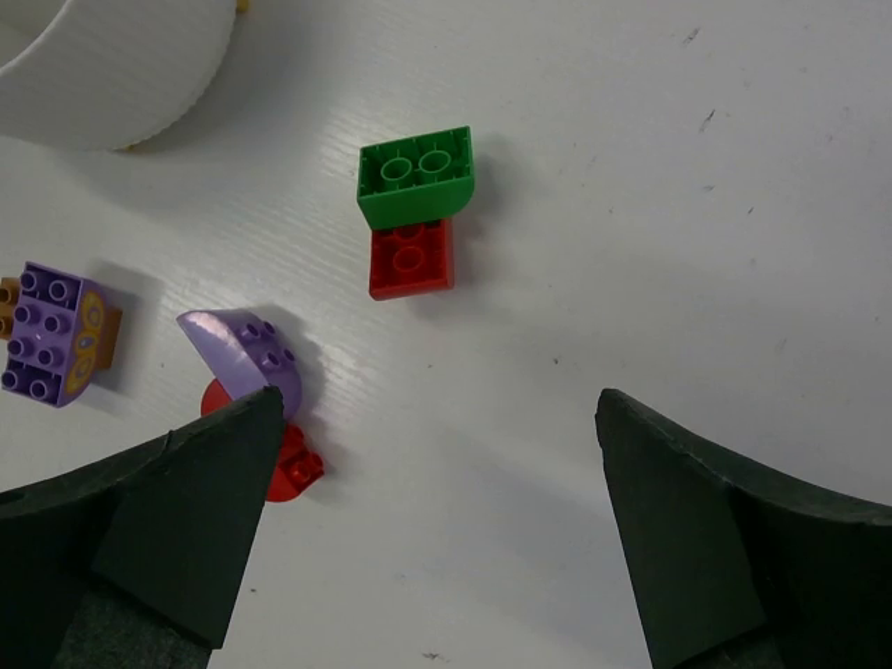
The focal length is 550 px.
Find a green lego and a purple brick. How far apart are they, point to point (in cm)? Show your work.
Green lego: pixel (416, 180), depth ~ 22.6 cm
Purple brick: pixel (243, 349), depth ~ 23.7 cm
Difference in the image plane ~ 10.3 cm
Depth difference = 23.7 - 22.6 = 1.1 cm
Total distance = sqrt(difference in the image plane**2 + depth difference**2) = sqrt(10.3**2 + 1.1**2) = 10.4 cm
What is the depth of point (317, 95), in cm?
25.7
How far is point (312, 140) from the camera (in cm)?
25.9
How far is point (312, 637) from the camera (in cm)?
27.3
